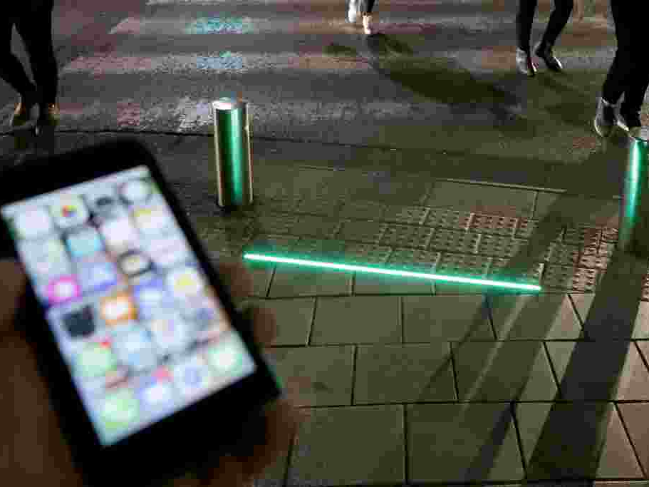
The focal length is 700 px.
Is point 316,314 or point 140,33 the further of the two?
point 140,33

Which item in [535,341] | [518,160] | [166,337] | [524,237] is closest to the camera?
[166,337]

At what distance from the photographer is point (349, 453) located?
109 inches

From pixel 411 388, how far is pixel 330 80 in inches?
183

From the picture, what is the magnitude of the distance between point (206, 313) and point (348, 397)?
68.2 inches

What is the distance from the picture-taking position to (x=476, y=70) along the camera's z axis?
285 inches

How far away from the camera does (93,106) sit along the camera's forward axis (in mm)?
6485

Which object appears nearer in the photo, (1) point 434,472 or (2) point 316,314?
(1) point 434,472

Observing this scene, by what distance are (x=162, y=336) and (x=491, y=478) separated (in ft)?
5.67

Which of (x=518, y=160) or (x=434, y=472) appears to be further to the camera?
(x=518, y=160)

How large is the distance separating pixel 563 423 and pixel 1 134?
5.06 m

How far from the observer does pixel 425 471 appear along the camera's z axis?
2.67 meters

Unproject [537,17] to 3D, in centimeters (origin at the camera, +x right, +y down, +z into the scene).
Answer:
(278, -295, 913)

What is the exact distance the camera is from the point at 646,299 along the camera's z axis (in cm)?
369

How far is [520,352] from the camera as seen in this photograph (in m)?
3.30

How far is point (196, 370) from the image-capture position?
139 cm

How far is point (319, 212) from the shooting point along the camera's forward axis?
4.58 m

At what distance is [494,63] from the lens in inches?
294

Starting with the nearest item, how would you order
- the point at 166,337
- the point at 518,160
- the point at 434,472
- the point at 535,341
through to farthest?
1. the point at 166,337
2. the point at 434,472
3. the point at 535,341
4. the point at 518,160

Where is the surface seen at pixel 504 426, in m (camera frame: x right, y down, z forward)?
(0.74, 0.75, 2.88)

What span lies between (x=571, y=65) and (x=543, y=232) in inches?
149

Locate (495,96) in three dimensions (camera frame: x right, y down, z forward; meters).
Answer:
(1.60, -1.37, 6.55)

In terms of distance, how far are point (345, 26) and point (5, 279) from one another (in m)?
8.38
